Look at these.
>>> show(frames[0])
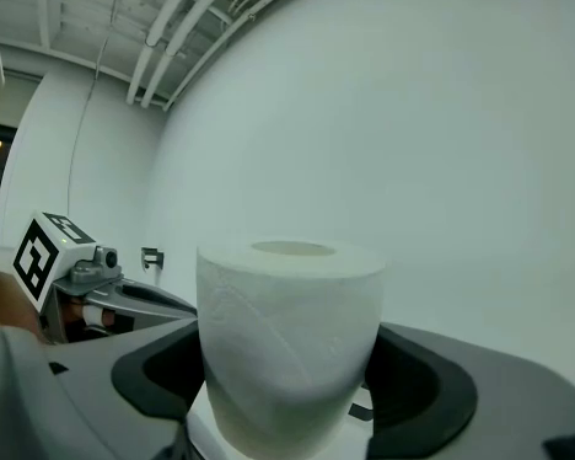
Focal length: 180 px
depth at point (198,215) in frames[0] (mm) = 672
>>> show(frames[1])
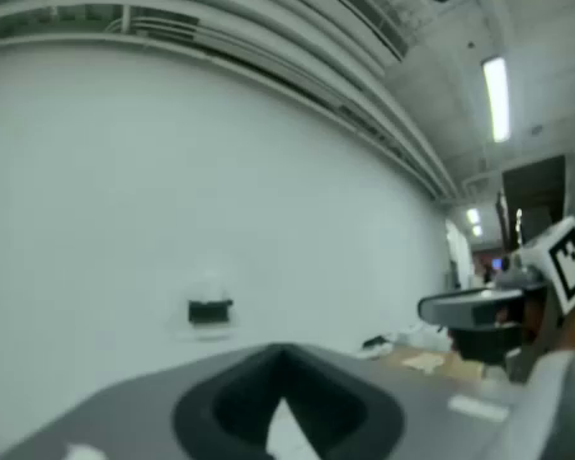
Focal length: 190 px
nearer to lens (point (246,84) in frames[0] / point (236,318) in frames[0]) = point (236,318) in frames[0]
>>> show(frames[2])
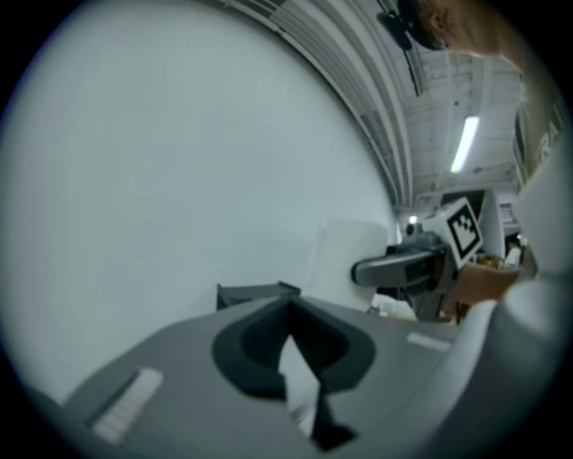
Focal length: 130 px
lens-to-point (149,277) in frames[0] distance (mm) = 1101
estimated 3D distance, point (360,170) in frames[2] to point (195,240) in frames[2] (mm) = 1220
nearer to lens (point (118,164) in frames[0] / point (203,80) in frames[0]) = point (203,80) in frames[0]
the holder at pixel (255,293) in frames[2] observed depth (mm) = 262
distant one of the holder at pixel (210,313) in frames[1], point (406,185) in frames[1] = point (406,185) in frames[1]
